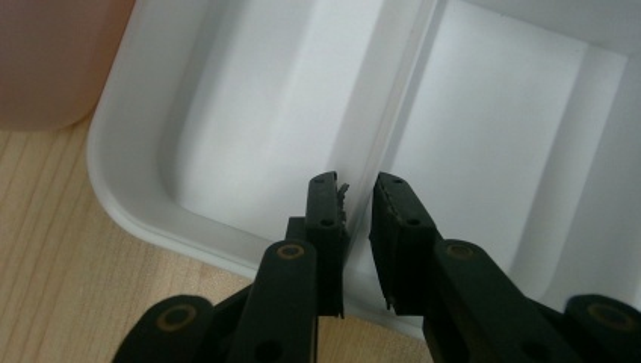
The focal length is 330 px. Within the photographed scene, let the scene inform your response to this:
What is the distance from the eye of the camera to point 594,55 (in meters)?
0.119

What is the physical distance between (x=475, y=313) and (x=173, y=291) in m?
0.105

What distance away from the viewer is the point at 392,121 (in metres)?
0.118

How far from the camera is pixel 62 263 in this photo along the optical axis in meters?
0.120

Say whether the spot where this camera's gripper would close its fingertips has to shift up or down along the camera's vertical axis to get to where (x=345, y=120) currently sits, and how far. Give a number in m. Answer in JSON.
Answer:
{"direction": "up", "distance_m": 0.030}

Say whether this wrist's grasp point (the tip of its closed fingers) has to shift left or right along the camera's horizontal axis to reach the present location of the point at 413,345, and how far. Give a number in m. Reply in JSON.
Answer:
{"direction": "right", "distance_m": 0.024}

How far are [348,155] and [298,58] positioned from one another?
0.044 m

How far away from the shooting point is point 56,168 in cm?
12.0

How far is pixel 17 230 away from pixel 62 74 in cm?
6.5

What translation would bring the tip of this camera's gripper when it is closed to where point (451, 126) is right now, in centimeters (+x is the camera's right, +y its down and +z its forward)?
(3.8, -2.8, 0.6)

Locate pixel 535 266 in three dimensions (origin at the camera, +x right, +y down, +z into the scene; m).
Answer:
(0.069, 0.027, 0.104)

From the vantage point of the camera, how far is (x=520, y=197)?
0.120 m

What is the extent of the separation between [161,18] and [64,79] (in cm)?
3.5

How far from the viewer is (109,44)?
0.365 ft

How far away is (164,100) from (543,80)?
5.39 inches

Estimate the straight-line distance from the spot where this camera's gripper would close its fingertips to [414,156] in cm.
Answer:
2.9

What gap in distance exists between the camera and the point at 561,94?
12.0 cm

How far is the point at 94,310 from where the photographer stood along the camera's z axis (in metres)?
0.120

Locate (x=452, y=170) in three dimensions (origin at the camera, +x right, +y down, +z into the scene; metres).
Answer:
(0.045, -0.004, 0.112)

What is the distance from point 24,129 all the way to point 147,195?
0.188 feet

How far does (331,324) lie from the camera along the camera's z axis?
0.118 metres

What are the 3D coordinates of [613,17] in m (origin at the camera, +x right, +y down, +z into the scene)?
(0.100, -0.056, 0.111)
